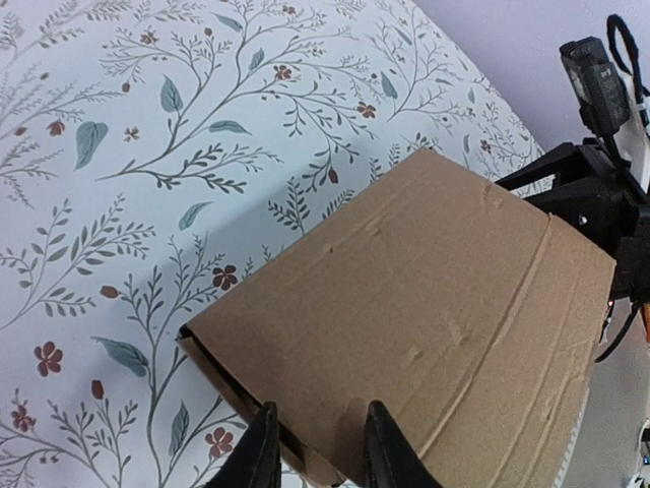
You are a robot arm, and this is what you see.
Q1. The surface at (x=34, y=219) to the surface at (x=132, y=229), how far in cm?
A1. 5.8

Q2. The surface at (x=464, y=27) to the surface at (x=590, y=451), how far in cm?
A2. 61.2

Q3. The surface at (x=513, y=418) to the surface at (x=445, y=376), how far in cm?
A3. 3.1

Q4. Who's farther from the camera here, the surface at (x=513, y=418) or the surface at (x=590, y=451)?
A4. surface at (x=590, y=451)

